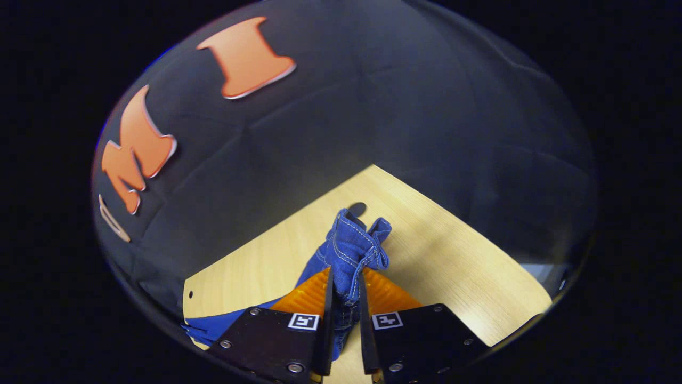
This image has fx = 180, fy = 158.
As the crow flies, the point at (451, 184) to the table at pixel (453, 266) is 423 mm.
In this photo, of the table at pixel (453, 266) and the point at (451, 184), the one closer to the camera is the table at pixel (453, 266).
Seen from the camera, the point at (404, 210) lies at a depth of 340 mm.
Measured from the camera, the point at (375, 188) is 434 mm away.
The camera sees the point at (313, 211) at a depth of 459 mm.
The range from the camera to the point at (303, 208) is 487 mm.
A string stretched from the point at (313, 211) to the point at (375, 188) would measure 181 mm.
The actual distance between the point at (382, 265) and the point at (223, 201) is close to 387 mm.
